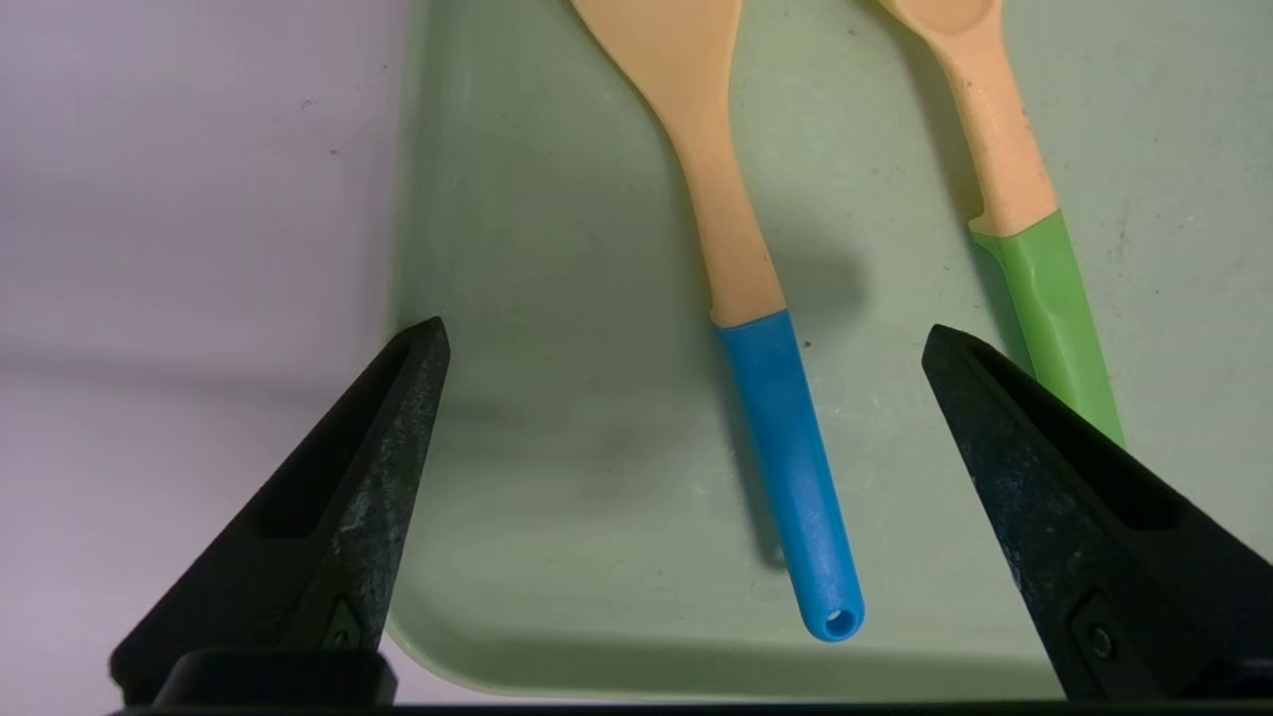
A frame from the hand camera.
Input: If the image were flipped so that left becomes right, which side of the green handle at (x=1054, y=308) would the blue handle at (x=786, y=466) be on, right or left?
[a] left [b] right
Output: b
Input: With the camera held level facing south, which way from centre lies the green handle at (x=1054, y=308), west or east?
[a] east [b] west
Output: b
